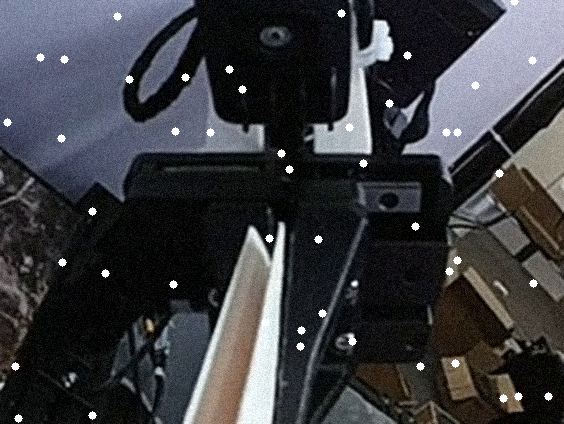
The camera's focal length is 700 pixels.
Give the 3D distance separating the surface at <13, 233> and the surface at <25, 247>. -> 1.8cm.
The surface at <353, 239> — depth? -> 18.8cm.
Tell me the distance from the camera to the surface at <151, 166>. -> 21.4cm.
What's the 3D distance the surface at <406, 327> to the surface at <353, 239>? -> 5.2cm.
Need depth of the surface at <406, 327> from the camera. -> 22.4cm.
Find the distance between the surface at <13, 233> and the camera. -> 61.2cm.
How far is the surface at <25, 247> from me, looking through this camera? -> 61.2cm.
